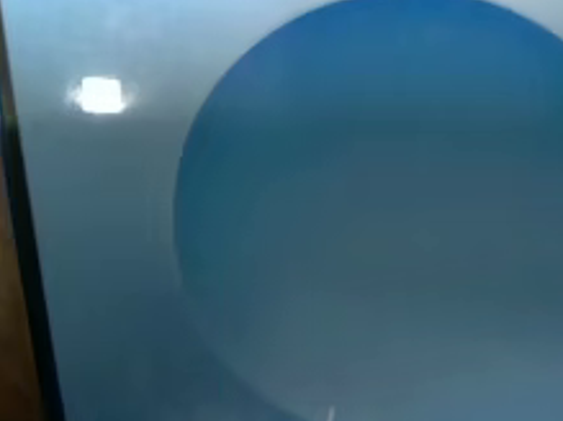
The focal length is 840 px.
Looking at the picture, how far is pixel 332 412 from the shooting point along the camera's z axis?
3.63 inches

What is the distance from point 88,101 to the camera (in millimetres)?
85

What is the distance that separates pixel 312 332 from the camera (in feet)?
0.293

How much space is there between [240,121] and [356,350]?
0.090ft

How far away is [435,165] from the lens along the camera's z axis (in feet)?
0.268

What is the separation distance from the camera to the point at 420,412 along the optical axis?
0.091 metres

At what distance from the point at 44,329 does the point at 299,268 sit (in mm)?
30

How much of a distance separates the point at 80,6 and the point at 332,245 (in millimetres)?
34

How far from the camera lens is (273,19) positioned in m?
0.079

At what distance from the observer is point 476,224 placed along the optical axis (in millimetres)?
83

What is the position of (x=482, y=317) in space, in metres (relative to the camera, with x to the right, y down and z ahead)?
(0.021, 0.011, 0.087)

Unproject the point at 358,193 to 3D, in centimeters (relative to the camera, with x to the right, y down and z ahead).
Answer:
(0.8, -0.2, 8.3)

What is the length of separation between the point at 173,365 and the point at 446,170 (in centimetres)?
3.7

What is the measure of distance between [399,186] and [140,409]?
0.039m

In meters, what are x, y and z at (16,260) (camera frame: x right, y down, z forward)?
(-0.029, 0.005, 0.094)

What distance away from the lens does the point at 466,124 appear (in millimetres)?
80

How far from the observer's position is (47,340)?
96mm
